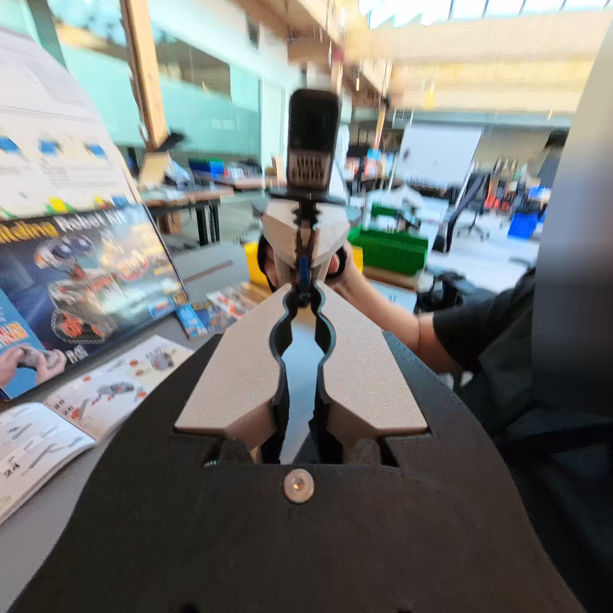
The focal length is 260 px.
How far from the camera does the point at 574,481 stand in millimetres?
184

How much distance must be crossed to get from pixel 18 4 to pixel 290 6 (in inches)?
164.12

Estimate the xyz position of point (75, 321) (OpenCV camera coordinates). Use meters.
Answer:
(-0.364, 0.023, 0.405)

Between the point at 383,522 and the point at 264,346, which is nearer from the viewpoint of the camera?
the point at 383,522

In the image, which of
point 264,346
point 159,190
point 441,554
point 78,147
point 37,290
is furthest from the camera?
point 159,190

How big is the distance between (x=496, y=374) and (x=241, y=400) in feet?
1.100

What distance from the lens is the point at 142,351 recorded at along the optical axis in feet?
1.539

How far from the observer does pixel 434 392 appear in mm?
73

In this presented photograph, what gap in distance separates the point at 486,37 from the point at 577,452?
6.726 m

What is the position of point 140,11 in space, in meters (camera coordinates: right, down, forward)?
(-1.488, -2.648, 2.307)

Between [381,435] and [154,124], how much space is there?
11.950 feet

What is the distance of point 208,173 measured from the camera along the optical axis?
8.751 feet

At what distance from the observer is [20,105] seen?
419 millimetres

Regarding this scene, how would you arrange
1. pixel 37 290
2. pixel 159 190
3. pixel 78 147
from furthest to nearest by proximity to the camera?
pixel 159 190 > pixel 78 147 > pixel 37 290

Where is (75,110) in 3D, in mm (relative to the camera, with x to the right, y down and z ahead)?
(-432, -365, 481)

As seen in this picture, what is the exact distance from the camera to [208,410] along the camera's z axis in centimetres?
6.9

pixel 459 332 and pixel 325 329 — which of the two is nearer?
pixel 325 329

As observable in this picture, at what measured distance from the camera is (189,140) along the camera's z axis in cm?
456.3

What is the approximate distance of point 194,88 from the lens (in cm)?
437.4

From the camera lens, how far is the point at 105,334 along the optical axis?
44.0 cm

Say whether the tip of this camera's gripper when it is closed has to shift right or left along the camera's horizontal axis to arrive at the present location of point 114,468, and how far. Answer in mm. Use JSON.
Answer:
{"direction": "left", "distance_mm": 42}

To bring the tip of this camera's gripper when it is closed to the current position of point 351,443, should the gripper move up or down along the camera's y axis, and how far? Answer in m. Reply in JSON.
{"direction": "down", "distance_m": 0.052}

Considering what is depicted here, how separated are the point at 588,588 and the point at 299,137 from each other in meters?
0.366

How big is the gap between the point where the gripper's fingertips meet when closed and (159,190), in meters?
2.325

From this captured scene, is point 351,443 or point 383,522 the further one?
point 351,443

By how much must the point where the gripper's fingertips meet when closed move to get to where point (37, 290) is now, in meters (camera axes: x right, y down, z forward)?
(-0.387, -0.008, 0.218)

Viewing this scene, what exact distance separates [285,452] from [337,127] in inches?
14.51
